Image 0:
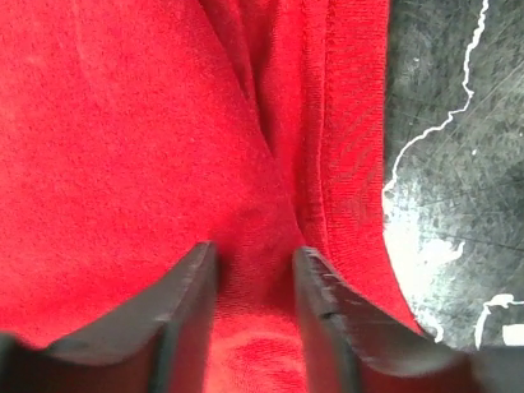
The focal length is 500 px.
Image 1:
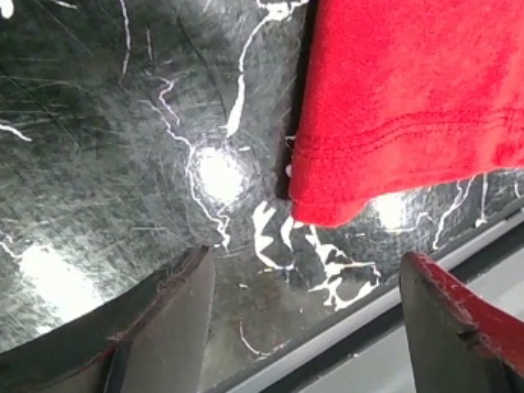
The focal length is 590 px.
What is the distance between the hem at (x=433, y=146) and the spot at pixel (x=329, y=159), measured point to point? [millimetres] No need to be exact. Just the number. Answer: 49
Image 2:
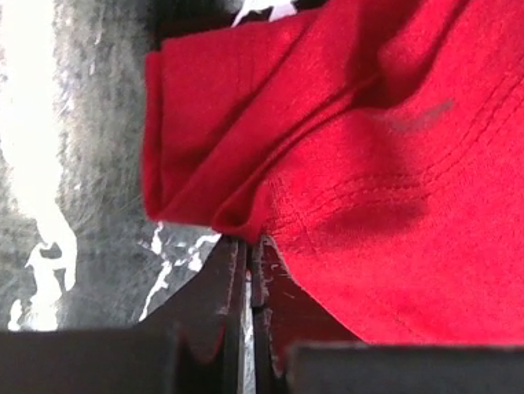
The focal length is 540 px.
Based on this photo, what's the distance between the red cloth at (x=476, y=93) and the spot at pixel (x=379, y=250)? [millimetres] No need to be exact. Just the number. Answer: 50
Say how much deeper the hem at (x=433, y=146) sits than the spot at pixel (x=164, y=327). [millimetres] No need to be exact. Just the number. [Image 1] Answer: 108
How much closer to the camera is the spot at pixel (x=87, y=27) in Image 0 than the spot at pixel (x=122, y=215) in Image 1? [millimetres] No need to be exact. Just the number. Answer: 41
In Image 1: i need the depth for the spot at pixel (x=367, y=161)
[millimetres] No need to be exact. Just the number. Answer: 194
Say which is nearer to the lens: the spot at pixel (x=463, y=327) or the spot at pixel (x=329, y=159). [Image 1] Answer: spot at pixel (x=463, y=327)
